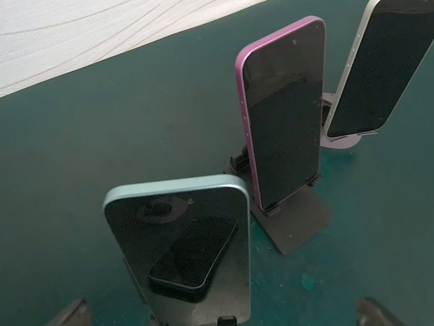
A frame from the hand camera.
fingertips → the teal-edged phone at pixel (x=177, y=247) = 0.06 m
TCP lateral offset to the pink phone at pixel (x=281, y=113) = 0.05 m right
up/down move to align with the pink phone at pixel (x=281, y=113) (tool frame) = 0.02 m up
